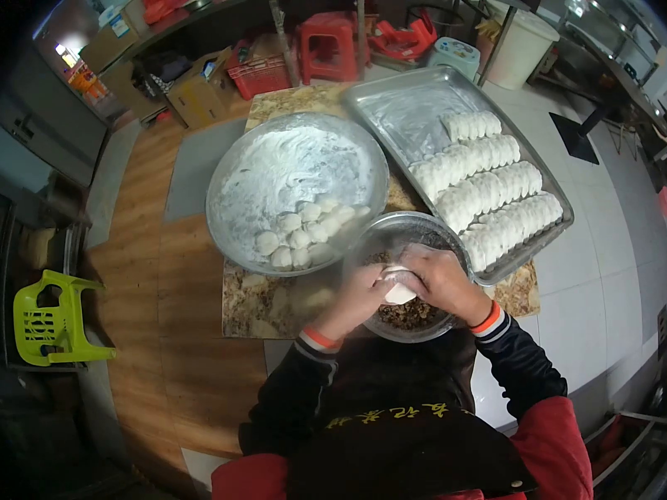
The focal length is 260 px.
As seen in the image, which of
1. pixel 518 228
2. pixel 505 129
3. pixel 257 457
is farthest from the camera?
pixel 505 129

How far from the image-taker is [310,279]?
19.55 inches

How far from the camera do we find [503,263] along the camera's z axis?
448 millimetres

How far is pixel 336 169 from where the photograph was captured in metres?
0.552

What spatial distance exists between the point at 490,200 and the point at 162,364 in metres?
1.434

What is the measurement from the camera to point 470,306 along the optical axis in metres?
0.310

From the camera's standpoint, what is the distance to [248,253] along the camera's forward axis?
0.516m

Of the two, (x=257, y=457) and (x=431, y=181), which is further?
(x=431, y=181)

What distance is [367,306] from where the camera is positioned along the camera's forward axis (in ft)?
1.100

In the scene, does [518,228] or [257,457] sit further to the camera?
[518,228]

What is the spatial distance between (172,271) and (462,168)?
1.216 metres

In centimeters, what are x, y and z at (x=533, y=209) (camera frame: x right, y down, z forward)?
(46.5, -10.3, 45.9)

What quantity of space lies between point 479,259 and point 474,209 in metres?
0.110

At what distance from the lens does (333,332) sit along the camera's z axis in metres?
0.322

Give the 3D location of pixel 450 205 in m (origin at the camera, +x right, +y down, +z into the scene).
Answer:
(0.233, -0.093, 0.472)

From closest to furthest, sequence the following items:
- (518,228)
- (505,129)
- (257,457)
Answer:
(257,457), (518,228), (505,129)

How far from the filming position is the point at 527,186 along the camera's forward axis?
1.582 feet

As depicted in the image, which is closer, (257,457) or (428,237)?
(257,457)

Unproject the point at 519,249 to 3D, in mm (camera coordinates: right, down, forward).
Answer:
(401, -5, 449)

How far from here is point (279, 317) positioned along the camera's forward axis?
0.473 meters

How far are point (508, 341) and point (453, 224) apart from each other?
25.4cm

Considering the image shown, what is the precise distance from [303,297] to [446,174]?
0.398m

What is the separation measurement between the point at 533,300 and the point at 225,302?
2.170 feet
